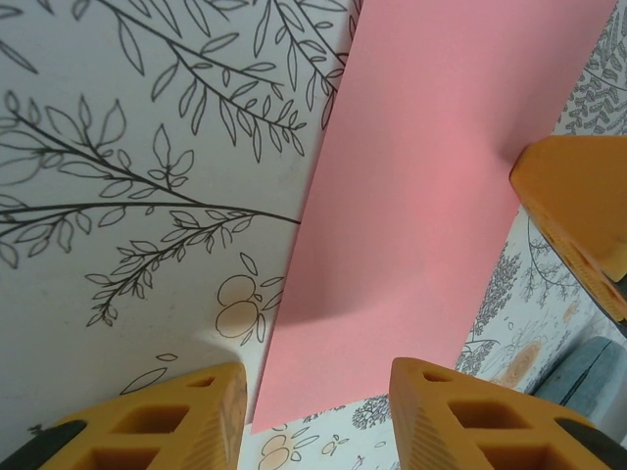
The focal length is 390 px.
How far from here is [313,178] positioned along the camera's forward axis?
82 mm

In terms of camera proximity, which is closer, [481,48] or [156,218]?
[156,218]

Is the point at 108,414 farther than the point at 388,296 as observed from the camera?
No

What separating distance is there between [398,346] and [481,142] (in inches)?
2.78

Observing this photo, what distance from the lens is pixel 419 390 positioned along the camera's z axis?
74 mm

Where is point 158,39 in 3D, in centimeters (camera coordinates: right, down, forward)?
(-2.2, -2.8, 5.6)

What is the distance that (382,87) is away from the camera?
0.271ft

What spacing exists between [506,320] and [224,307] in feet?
0.506

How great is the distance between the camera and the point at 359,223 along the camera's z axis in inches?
3.76

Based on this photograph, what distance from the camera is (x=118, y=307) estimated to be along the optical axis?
68 millimetres

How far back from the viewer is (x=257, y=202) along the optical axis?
7.6 cm

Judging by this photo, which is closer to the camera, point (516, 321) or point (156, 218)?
point (156, 218)

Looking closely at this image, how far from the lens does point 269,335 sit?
3.70 inches

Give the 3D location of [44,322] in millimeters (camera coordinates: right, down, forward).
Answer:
(-43, 14, 62)

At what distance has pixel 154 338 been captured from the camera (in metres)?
0.075

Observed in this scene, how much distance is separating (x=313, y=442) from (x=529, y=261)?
0.121 m

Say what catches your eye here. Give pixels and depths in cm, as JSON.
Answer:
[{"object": "paper", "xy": [431, 196], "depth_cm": 10.8}]
